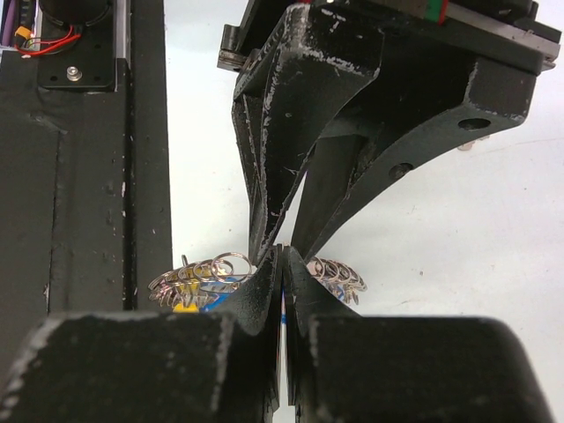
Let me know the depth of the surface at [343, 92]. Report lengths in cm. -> 8.5 cm
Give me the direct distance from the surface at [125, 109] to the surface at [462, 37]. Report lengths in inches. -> 13.7 in
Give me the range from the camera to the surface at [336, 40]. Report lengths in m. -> 0.074 m
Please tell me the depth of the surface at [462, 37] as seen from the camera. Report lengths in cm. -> 8.2 cm
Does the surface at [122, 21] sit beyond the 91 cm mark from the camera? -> nope
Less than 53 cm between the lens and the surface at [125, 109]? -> yep
